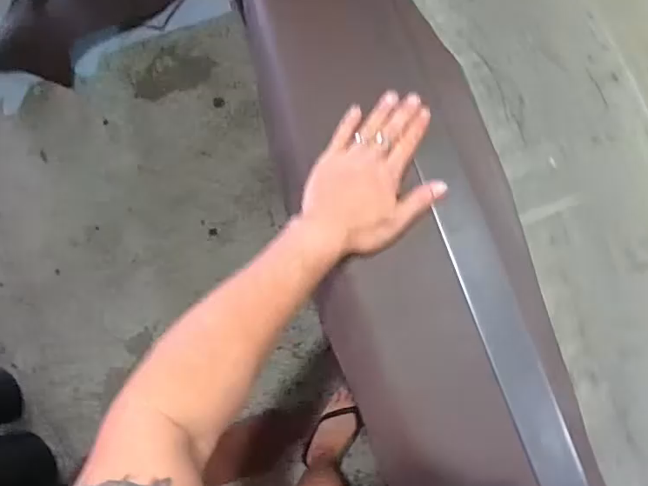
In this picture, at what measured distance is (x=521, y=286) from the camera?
1.676ft

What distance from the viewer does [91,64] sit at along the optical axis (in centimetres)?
159.0

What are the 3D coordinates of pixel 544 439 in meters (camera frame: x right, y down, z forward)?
(0.209, 0.198, 0.473)

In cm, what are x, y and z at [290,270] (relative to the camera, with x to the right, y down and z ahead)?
(-2.8, 2.3, 44.9)

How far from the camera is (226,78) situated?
1.557 m

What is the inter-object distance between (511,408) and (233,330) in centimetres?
28.6

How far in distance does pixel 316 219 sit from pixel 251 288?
0.099 m

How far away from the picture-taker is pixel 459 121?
55.7 centimetres

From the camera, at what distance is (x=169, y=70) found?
1.552 meters

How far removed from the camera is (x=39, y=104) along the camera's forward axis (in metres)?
1.613

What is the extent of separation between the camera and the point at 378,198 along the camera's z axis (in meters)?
0.504

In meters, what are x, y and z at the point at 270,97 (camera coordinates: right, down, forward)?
(-0.070, -0.175, 0.638)

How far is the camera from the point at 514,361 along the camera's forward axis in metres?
0.497

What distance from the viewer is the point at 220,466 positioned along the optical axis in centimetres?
126.3
